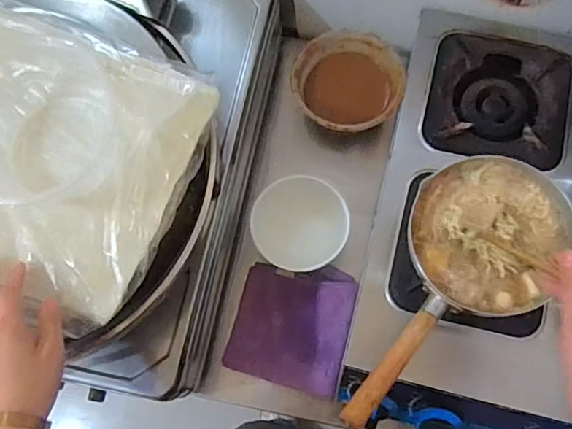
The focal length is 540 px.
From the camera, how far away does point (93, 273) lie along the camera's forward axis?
524 mm

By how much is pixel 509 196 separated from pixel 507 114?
17.1 cm

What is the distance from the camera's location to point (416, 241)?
23.89 inches

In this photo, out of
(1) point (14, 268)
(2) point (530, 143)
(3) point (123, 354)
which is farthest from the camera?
(2) point (530, 143)

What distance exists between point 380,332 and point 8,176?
1.464 ft

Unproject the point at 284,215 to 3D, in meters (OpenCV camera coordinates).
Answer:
(-0.001, 0.002, 0.795)

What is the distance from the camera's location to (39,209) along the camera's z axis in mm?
543

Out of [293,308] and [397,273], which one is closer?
[397,273]

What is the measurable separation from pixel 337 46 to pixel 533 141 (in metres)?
0.312

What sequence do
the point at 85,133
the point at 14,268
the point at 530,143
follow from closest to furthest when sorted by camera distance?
the point at 14,268 → the point at 85,133 → the point at 530,143

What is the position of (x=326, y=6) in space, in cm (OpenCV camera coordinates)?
(6.2, -31.3, 81.6)

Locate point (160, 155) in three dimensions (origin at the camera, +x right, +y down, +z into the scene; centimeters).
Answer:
(-12.4, -5.8, 53.8)

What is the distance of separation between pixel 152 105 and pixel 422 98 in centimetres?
36.9

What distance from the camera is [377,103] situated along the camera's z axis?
0.806 meters

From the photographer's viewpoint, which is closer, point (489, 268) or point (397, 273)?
point (489, 268)

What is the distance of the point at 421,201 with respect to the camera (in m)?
0.617

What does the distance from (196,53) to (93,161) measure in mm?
261

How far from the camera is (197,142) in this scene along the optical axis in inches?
22.15

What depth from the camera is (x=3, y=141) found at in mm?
562

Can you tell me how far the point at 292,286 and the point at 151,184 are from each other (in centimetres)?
29.5

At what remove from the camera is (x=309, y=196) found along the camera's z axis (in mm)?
808

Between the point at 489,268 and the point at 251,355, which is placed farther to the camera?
the point at 251,355

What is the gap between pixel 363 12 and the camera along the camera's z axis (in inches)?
31.71
